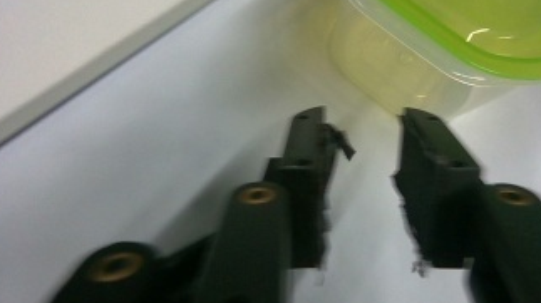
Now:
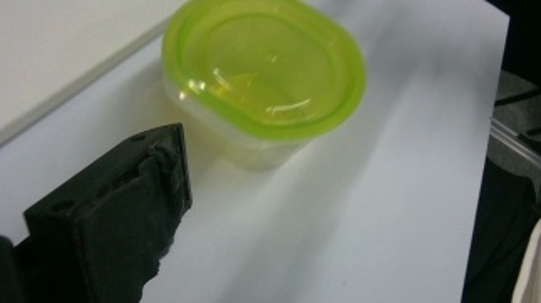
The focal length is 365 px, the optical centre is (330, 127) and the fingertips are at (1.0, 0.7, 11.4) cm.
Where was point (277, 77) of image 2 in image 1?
out of view
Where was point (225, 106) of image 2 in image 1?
[428, 17]
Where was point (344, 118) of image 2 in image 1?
out of view
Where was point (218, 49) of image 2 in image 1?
out of view
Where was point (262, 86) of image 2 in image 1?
out of view
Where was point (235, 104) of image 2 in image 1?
[438, 17]
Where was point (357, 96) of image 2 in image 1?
out of view
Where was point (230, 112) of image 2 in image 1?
[436, 27]
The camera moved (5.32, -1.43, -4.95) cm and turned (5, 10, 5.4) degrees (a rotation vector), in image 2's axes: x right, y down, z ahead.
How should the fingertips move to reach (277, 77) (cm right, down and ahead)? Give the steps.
Match in image 1: out of view, so can't triangulate
Depth ≈ 19.0 cm
Right of the camera = (x - centre x) * depth / focal length = (277 - 330) * 19.0 / 365 = -2.8 cm
Down from the camera = (y - centre y) * depth / focal length = (77 - 127) * 19.0 / 365 = -2.6 cm
Offset = (right, down, depth) - fingertips = (-2.8, -2.6, 19.0) - (1.0, 0.7, 11.4) = (-3.8, -3.3, 7.6) cm
Between the fingers? no
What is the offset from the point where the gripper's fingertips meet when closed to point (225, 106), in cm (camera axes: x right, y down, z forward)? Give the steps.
Match in image 1: (428, 17)
Lens distortion: small
With the camera's turn undone = (428, 17) rotated by (-5, -10, -5.4) degrees = (352, 48)
Parallax in x = 352 - 225 = 127 px
Pixels from centre = 352 - 330 = 22 px
Depth = (focal length * move right - pixels from centre * move ahead) / parallax = (365 * 5.32 - 22 * (-4.95)) / 127 = (1941.8 - (-108.9)) / 127 = 2050.7 / 127 = 16.1 cm
Right of the camera = (x - centre x) * depth / focal length = (225 - 330) * 16.1 / 365 = -4.6 cm
Down from the camera = (y - centre y) * depth / focal length = (106 - 127) * 16.1 / 365 = -0.9 cm
Offset = (right, down, depth) - fingertips = (-4.6, -0.9, 16.1) - (1.0, 0.7, 11.4) = (-5.6, -1.6, 4.7) cm
Between the fingers? no
